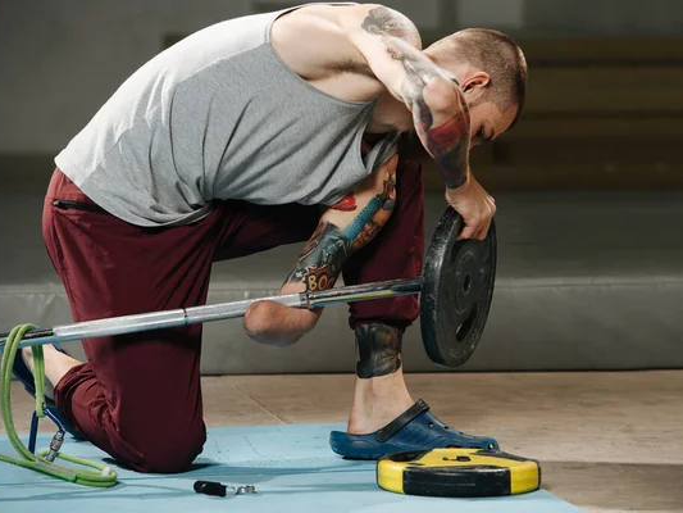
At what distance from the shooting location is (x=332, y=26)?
440 centimetres

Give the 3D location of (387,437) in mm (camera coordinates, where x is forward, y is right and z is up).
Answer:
(5047, 100, -392)

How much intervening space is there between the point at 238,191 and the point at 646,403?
213 centimetres

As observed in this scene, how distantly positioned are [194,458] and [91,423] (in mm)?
235

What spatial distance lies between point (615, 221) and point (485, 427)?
2.67 m

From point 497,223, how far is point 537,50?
0.65 metres

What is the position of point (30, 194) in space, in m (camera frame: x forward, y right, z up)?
(8.49, -1.13, 0.23)

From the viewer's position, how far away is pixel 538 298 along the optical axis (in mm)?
8045

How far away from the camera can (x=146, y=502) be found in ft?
14.1

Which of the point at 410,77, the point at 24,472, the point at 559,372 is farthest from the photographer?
the point at 559,372

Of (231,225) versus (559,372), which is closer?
(231,225)

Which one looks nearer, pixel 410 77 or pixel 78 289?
pixel 410 77

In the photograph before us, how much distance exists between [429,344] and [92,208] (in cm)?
83

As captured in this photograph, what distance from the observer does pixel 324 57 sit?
4457 millimetres

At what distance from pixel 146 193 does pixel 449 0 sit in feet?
12.8

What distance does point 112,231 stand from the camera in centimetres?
483

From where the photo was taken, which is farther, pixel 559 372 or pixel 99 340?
pixel 559 372

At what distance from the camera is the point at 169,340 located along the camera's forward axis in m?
4.90

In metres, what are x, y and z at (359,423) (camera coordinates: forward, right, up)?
(5.14, 0.04, -0.37)

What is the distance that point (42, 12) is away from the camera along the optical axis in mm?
8315

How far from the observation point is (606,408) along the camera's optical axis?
6455 millimetres

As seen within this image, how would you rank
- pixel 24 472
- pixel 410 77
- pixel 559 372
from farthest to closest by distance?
1. pixel 559 372
2. pixel 24 472
3. pixel 410 77

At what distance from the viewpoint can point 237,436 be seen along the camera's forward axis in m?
5.72
